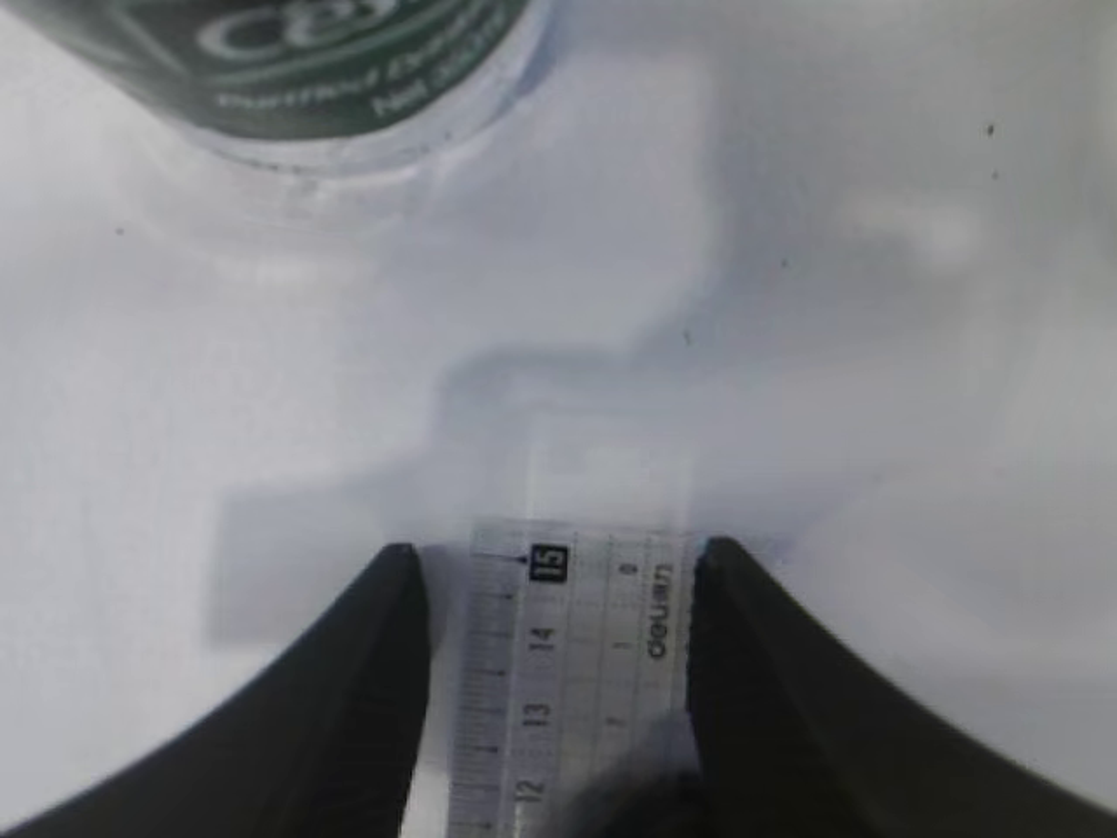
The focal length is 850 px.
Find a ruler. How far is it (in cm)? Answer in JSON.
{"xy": [571, 690], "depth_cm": 12.6}
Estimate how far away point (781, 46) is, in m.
0.13
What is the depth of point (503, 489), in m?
0.13
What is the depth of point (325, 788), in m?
0.07
